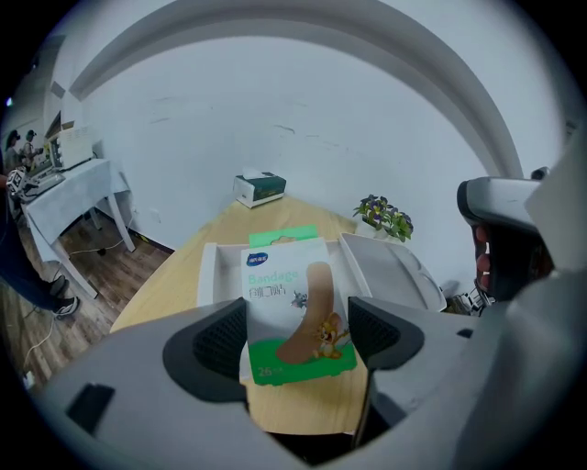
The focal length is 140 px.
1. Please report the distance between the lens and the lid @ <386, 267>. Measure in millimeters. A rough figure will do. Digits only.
233
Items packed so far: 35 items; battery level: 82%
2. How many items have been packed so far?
So far, 35 items have been packed.
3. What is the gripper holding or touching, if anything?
The gripper is holding a white and green box of bandages between its jaws.
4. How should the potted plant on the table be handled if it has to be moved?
Hold it by its pot and keep it upright so that the flowers and leaves aren't crushed.
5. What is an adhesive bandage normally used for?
It is normally used to cover and protect a small cut or scrape on the skin.
